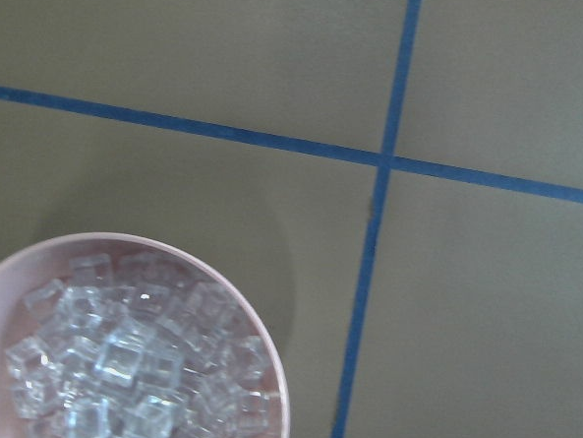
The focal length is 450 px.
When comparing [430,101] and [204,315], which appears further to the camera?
[430,101]

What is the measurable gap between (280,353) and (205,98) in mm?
202

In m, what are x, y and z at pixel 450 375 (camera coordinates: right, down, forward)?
(0.122, 0.120, 0.351)

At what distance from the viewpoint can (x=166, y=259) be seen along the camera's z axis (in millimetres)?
299

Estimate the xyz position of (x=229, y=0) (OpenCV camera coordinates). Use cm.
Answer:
(-4.6, -16.4, 33.8)

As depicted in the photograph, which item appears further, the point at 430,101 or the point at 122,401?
the point at 430,101

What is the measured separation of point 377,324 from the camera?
349mm

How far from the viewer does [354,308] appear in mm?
349

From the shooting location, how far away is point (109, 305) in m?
0.294

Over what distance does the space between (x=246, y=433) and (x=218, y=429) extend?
0.060 feet

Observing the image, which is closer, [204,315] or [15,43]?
[204,315]

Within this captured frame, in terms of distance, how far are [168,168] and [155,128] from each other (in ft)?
0.105

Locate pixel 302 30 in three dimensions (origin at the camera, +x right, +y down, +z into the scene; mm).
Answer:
(8, -142, 339)

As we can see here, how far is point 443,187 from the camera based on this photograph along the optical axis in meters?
0.344

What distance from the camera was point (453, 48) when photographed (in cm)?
33.9

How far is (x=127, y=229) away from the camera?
34.7 centimetres

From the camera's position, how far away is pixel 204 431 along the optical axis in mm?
300

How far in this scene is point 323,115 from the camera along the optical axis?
34.2cm

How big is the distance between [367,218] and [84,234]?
0.645ft

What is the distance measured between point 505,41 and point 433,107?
2.86 inches

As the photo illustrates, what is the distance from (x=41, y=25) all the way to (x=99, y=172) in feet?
0.393
